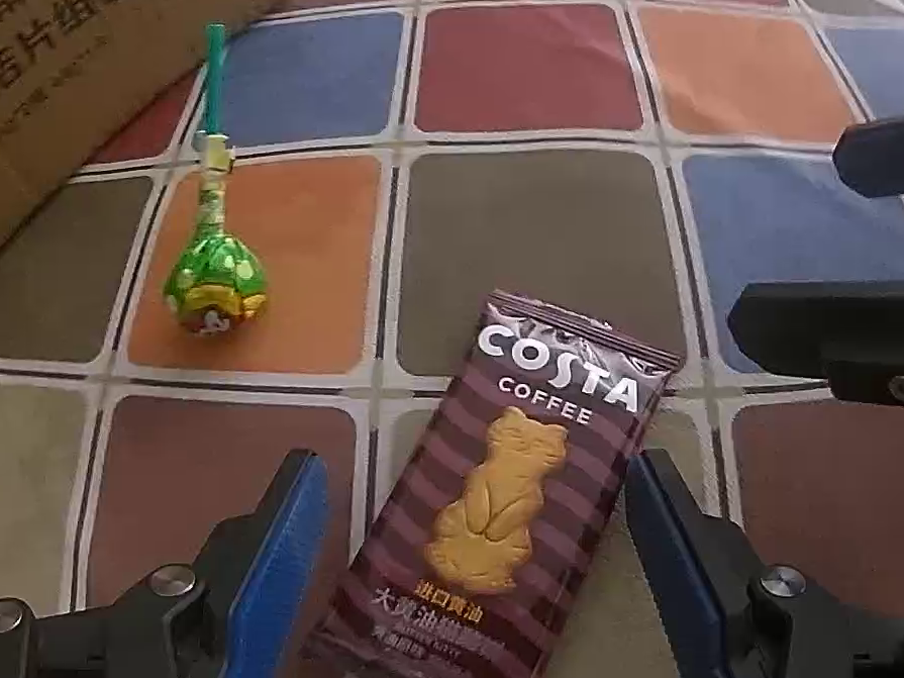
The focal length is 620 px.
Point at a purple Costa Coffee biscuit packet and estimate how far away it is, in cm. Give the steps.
Position in the image: (505, 526)
Edge pixels: (407, 464), (594, 549)
Size in the image = √((594 − 407)² + (549 − 464)²) = 205 px
True size ≈ 4.1 cm
Distance = focal length × true size / size in the image = 620 × 4.1 / 205 = 12.4 cm
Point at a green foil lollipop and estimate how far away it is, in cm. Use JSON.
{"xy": [217, 279], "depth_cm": 13.3}
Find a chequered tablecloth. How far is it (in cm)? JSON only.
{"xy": [535, 72], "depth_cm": 18.8}
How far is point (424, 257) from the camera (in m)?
0.16
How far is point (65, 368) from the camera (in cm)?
14.8
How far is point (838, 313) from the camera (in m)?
0.09
